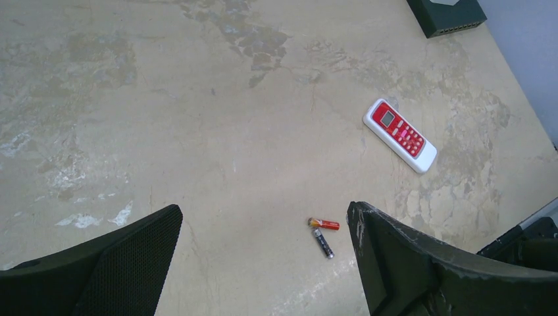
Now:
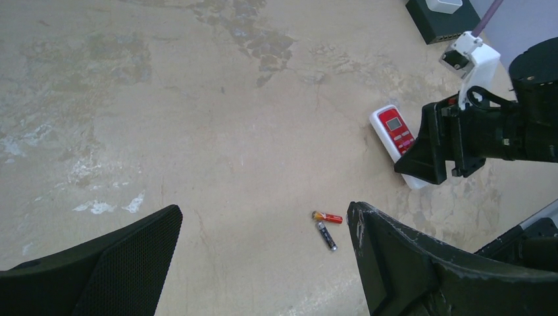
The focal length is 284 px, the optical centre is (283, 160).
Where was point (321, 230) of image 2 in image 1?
[317, 237]
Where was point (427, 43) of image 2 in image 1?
[427, 36]
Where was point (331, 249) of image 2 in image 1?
[328, 256]
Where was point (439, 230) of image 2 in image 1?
[438, 233]
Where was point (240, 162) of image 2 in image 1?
[232, 169]
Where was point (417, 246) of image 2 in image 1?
on the gripper
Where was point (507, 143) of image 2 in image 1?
moved
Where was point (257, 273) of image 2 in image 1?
[252, 284]
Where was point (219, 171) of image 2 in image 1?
[210, 178]
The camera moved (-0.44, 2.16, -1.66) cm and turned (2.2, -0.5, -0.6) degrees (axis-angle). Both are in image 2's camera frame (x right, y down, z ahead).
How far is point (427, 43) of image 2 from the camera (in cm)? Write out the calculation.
Same point in image 1: (427, 36)
Lens distortion: small
Without the rotation = (427, 36) rotated by (-2.2, 0.5, 0.6) degrees = (429, 50)
Disparity in y = 50 − 43 = 7 px, too small to triangulate
Depth by eye ≈ 57.1 cm
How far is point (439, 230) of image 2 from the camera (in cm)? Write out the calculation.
Same point in image 1: (438, 233)
Lens distortion: small
Without the rotation = (438, 233) rotated by (-2.2, 0.5, 0.6) degrees = (442, 247)
Disparity in y = 247 − 230 = 17 px
Pixels from centre = 247 − 160 = 87 px
Depth = (focal length × move down − pixels from centre × move ahead) ÷ disparity = (284 × 2.16 − 87 × (-1.66)) ÷ 17 = (613.44 − (-144.42)) ÷ 17 = 757.86 ÷ 17 = 44.6 cm
